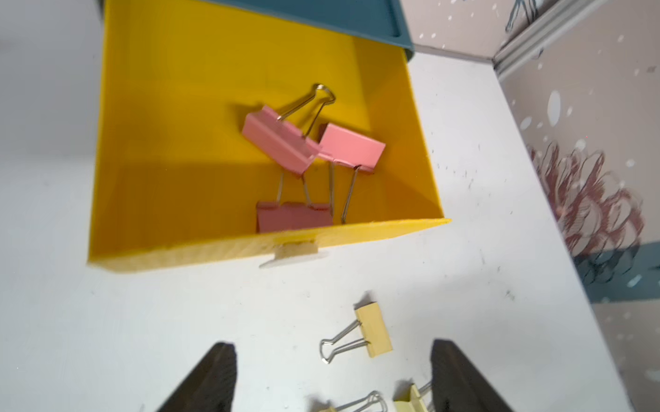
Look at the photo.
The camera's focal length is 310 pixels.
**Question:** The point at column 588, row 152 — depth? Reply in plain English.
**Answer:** Around 60.1 centimetres.

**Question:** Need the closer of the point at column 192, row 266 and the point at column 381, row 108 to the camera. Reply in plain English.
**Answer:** Pretty sure it's the point at column 381, row 108.

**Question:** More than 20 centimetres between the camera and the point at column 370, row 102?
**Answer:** yes

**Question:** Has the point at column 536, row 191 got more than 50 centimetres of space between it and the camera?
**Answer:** yes

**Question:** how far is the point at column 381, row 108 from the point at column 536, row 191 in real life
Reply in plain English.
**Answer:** Around 50.3 centimetres, point to point.

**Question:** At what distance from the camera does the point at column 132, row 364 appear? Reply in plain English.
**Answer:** Its depth is about 29.0 centimetres.

